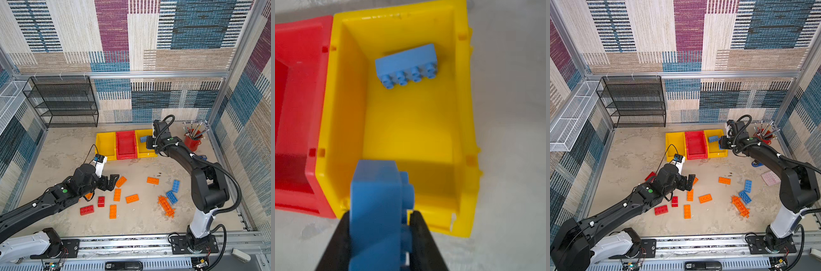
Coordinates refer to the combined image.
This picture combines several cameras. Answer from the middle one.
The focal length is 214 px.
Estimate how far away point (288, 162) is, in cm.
26.6
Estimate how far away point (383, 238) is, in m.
0.078
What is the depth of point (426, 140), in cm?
22.6
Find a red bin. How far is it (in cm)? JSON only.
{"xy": [280, 26], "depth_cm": 22.1}
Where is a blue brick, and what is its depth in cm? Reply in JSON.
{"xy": [376, 192], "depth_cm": 7.9}
